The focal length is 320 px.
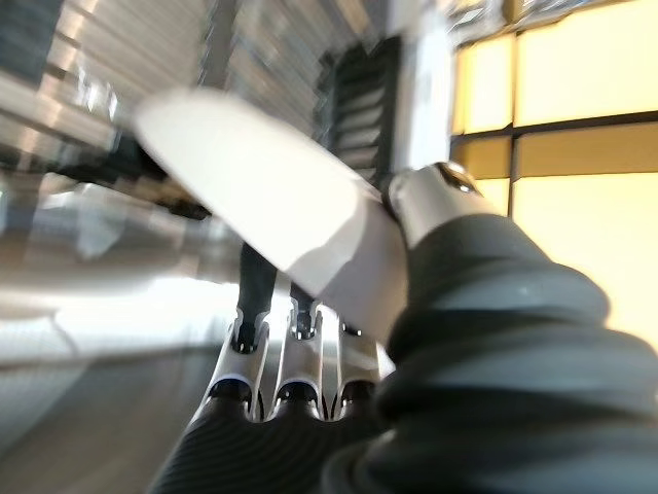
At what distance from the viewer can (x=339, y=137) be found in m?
0.296

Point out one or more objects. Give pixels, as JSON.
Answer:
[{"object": "plate", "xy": [268, 195]}]
